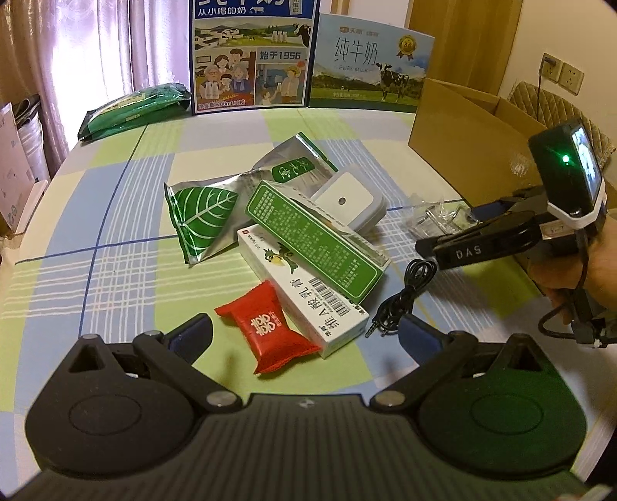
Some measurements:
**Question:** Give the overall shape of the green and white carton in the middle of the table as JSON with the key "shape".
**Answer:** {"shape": "rectangular box"}

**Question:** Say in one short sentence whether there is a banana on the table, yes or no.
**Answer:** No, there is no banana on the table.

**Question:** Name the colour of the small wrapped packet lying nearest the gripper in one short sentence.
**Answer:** The small wrapped packet is red.

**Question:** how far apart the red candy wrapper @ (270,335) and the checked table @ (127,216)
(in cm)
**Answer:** 21.5 centimetres.

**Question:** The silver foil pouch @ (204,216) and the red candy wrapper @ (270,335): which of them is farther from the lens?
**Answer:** The silver foil pouch.

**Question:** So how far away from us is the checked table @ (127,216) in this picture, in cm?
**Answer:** 27.0 centimetres.

